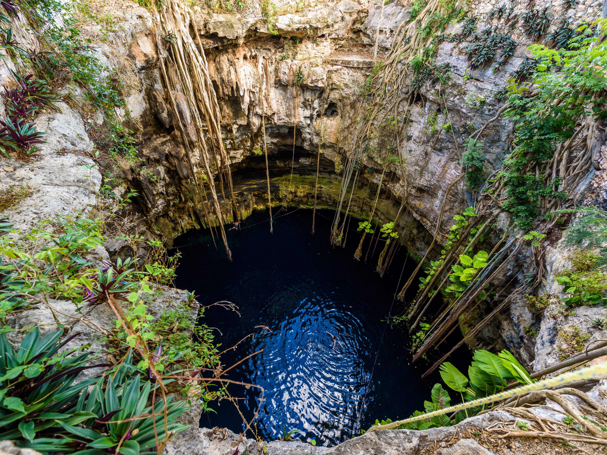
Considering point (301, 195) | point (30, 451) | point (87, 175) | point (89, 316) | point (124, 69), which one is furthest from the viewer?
point (301, 195)

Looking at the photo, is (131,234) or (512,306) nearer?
(512,306)

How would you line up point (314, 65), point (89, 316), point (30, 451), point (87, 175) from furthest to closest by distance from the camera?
point (314, 65)
point (87, 175)
point (89, 316)
point (30, 451)

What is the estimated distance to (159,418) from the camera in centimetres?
152

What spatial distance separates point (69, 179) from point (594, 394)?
563cm

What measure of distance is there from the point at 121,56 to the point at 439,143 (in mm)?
7016

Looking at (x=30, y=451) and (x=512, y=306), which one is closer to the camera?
(x=30, y=451)

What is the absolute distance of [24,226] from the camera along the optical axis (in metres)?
2.51

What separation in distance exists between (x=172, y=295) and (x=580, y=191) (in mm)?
5070

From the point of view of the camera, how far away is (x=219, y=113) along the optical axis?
690 cm

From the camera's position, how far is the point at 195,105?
18.4 feet

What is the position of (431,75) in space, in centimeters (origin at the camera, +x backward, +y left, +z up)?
(-588, -279, 336)

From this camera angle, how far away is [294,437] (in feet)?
14.9

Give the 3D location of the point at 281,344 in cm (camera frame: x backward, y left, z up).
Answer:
(-574, 50, -257)

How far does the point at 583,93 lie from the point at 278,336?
631 centimetres

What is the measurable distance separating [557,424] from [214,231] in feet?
26.5

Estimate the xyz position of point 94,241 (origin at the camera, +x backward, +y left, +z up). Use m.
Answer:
(-1.98, 1.64, -0.11)

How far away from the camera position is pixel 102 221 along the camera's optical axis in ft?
8.67

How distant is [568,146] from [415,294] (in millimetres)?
4347

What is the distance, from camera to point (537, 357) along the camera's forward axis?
10.0 ft

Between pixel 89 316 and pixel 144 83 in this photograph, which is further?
pixel 144 83

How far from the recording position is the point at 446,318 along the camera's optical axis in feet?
16.6

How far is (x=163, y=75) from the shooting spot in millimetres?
5718
